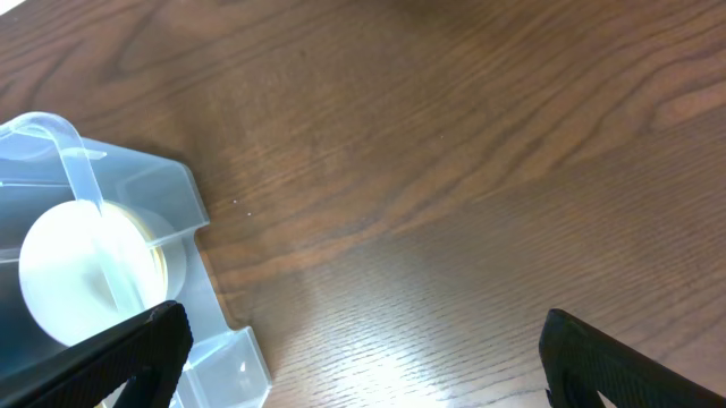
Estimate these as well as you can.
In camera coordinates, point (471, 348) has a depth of 30.9 cm.
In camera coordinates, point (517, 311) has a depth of 30.2 cm.
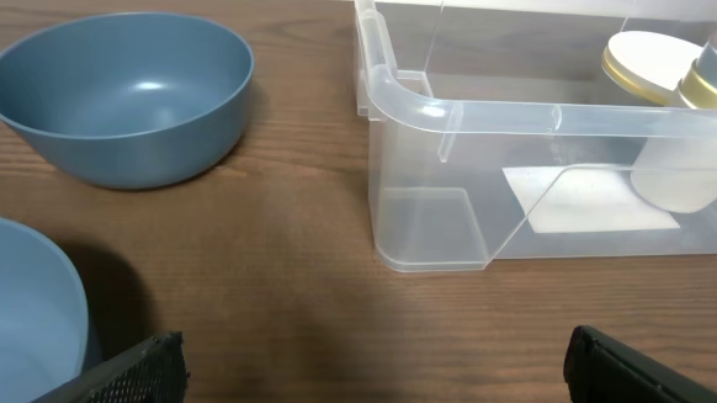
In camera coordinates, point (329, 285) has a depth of 25.1 cm.
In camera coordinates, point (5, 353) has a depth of 20.7 cm.
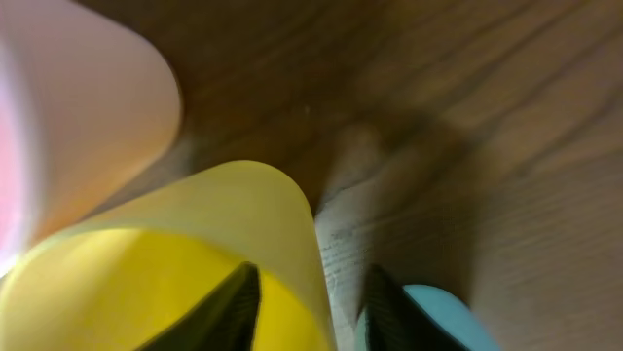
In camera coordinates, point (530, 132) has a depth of 12.9 cm.
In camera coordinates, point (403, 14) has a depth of 12.0 cm.
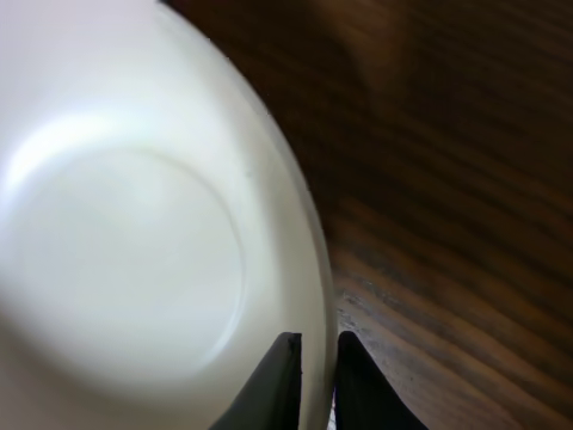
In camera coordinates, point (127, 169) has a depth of 14.4 cm.
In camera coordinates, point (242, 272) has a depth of 14.0 cm.
